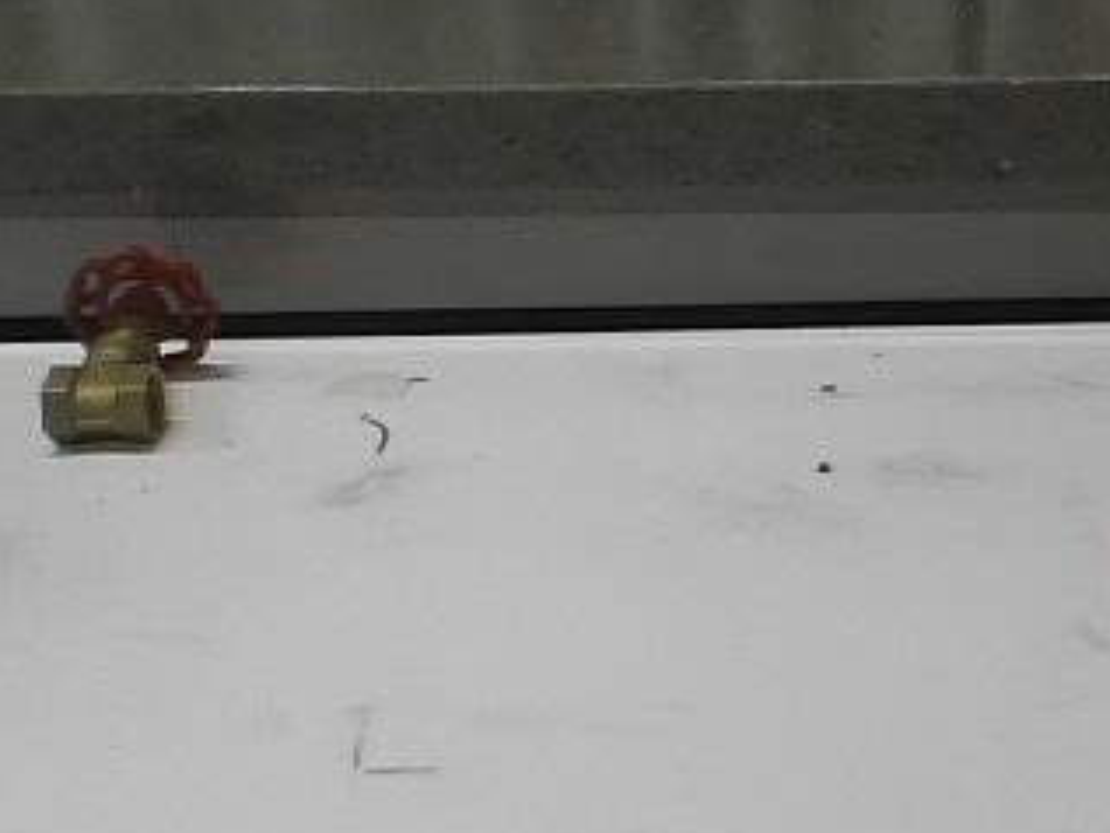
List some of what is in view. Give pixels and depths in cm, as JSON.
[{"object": "brass valve red handle", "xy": [131, 302], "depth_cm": 60.0}]
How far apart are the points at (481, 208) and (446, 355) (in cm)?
5.8
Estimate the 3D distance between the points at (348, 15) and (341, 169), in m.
0.68
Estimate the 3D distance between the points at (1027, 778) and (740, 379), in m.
0.25
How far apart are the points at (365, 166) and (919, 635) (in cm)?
29.3
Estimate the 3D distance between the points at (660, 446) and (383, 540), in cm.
10.3
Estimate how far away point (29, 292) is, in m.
0.66
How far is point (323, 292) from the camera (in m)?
0.66
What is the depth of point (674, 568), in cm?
49.4
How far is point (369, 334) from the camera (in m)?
0.66
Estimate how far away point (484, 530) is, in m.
0.52
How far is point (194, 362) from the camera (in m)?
0.62
